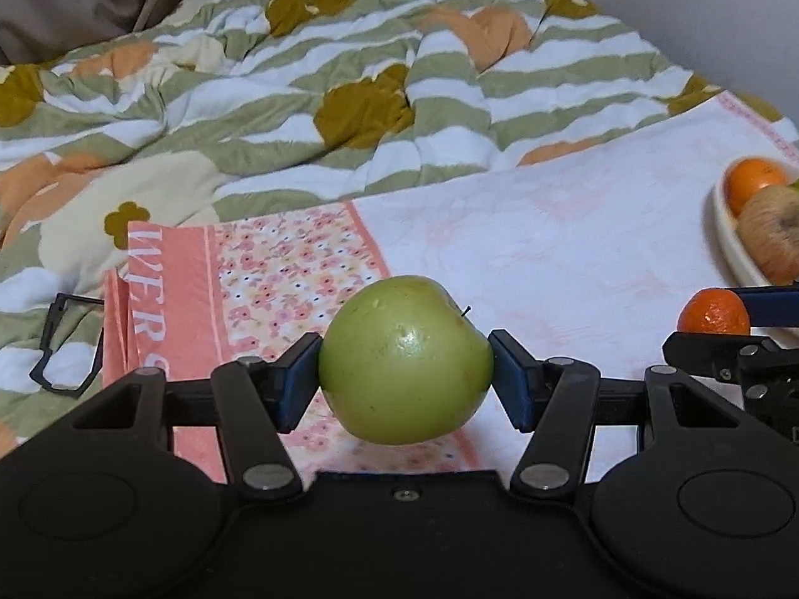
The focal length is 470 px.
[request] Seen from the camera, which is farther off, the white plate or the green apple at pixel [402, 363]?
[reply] The white plate
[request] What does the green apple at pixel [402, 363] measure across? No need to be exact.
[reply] 2 inches
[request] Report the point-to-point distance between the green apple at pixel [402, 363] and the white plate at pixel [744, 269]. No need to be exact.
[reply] 11 inches
